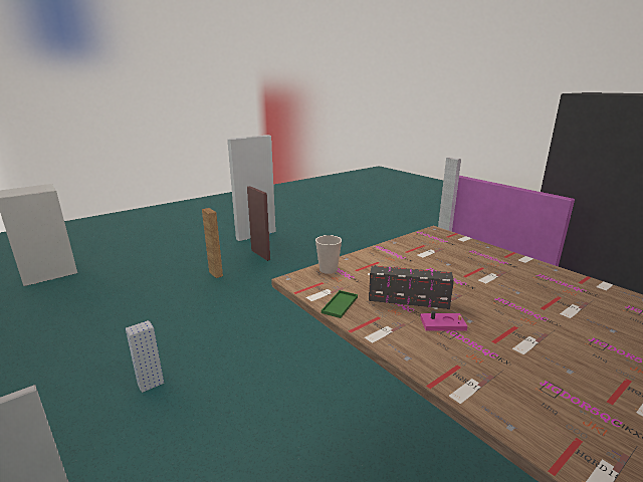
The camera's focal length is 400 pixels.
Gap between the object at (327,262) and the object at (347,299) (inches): 5.0
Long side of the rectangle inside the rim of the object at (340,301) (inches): 4.6
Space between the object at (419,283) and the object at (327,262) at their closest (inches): 6.0
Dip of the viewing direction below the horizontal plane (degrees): 22
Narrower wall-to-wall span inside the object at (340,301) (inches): 2.1
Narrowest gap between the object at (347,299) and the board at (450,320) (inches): 7.4
